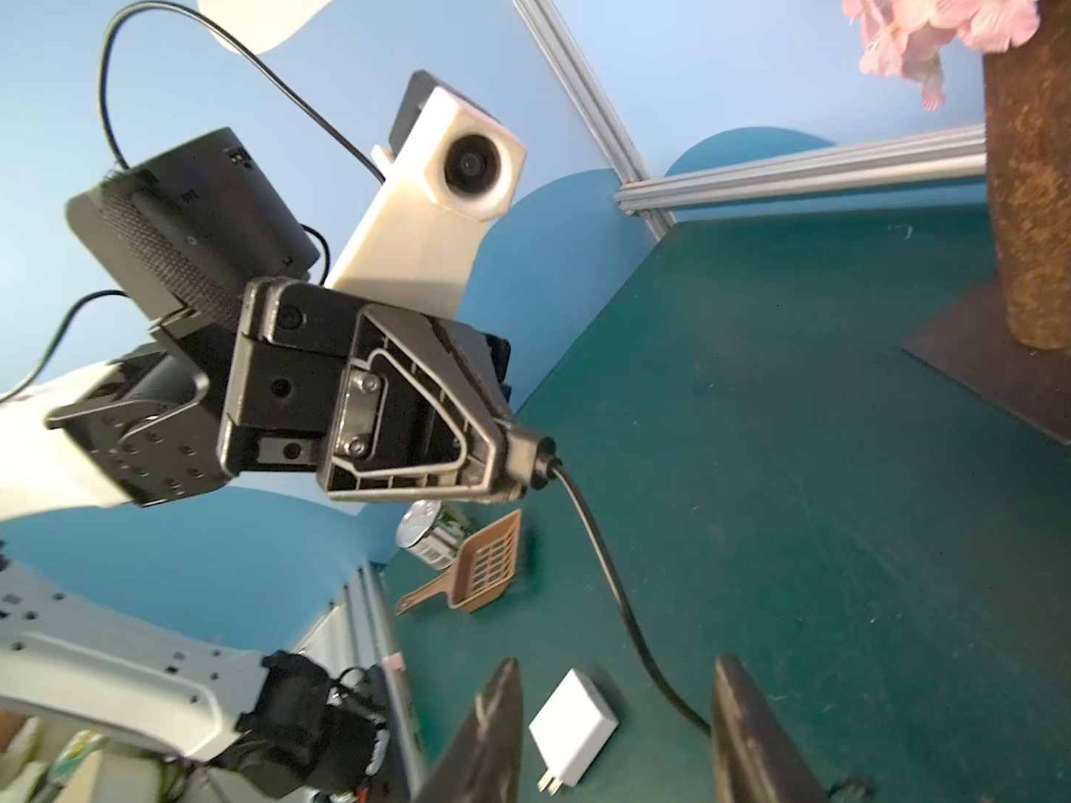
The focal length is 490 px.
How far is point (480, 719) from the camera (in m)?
0.082
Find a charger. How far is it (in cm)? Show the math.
Position in the image: (574, 722)
Endpoints: (536, 715), (595, 757)
Size in the image = √((595 − 536)² + (757 − 715)²) = 72 px
Physical size ≈ 5.4 cm
Distance = focal length × physical size ÷ size in the image = 490 × 5.4 ÷ 72 = 36.8 cm
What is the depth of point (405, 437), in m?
0.168
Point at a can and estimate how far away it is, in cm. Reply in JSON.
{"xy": [432, 529], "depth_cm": 60.6}
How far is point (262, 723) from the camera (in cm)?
40.3
